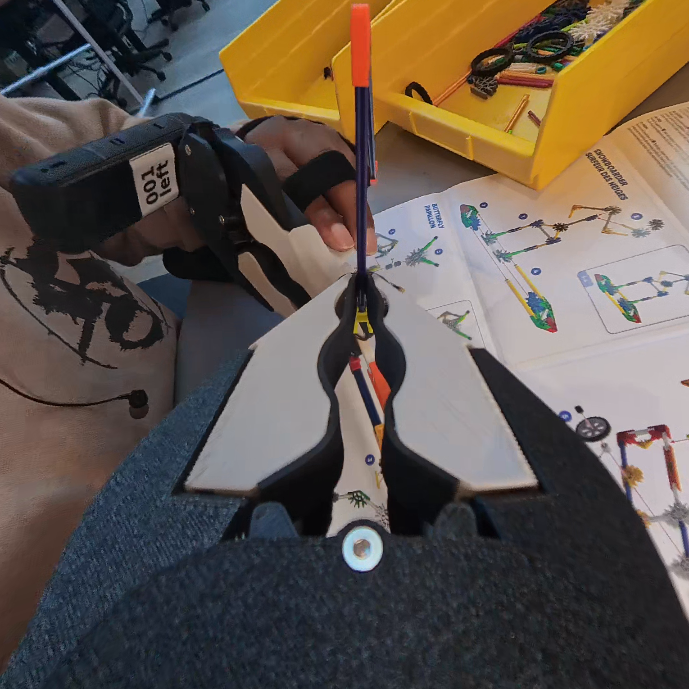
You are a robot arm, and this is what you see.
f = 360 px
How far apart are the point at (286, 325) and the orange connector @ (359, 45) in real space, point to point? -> Measured point to point, the point at (286, 325) and the orange connector @ (359, 45) are 7.6 cm apart.
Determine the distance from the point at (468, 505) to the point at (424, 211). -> The point at (424, 211) lies at a distance from the point at (468, 505) of about 30.9 cm.
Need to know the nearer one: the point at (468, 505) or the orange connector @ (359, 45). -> Of the two, the point at (468, 505) and the orange connector @ (359, 45), the one nearest the camera is the point at (468, 505).
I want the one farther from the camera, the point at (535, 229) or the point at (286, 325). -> Checking the point at (535, 229) against the point at (286, 325), the farther from the camera turns out to be the point at (535, 229).
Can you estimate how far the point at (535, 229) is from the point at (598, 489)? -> The distance of the point at (598, 489) from the point at (535, 229) is about 26.3 cm.
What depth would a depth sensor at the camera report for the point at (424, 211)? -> In camera coordinates, the point at (424, 211) has a depth of 32.5 cm.
